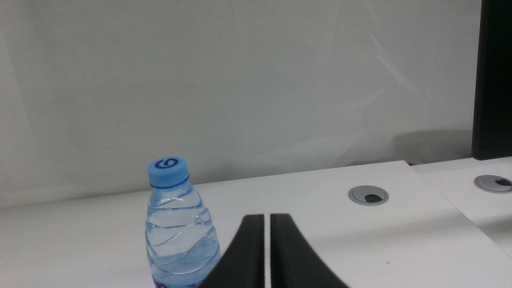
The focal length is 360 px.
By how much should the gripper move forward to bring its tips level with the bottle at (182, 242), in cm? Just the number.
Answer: 14.2
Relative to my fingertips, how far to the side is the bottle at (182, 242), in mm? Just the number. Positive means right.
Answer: -65
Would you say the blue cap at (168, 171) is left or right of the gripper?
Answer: left
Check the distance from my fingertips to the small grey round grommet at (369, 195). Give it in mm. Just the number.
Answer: 448
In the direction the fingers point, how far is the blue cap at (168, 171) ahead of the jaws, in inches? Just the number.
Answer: 5.9
